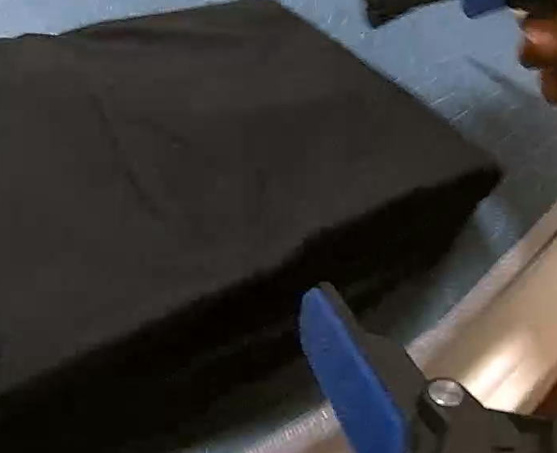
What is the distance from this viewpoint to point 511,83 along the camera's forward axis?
346 millimetres

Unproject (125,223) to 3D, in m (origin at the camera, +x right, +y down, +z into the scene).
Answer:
(-0.050, -0.001, 0.161)

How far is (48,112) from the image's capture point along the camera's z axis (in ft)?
0.645

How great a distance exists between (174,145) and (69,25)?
0.697 ft

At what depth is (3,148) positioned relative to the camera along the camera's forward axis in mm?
178

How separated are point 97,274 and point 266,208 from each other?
60mm

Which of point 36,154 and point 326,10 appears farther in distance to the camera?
point 326,10

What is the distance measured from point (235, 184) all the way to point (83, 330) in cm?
7.8

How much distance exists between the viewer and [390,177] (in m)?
0.188

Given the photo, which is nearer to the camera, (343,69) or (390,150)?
(390,150)

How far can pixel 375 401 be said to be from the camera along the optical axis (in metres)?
0.087

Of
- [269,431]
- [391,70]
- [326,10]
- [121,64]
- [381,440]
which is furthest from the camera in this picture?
[326,10]

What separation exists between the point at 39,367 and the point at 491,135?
276 mm

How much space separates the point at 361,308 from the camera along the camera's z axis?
7.41 inches

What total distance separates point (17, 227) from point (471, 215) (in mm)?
205

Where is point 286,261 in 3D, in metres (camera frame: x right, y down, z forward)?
(0.003, 0.010, 0.151)

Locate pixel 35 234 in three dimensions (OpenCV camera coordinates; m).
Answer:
(-0.080, 0.004, 0.152)

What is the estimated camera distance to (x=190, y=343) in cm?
14.1

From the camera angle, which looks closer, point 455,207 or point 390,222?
point 390,222

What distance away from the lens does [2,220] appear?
0.505 feet

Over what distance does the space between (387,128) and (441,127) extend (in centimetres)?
3.1

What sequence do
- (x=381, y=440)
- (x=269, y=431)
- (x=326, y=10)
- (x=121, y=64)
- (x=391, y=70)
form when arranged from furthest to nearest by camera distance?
(x=326, y=10) > (x=391, y=70) > (x=121, y=64) > (x=269, y=431) > (x=381, y=440)

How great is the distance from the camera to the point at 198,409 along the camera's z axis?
156mm
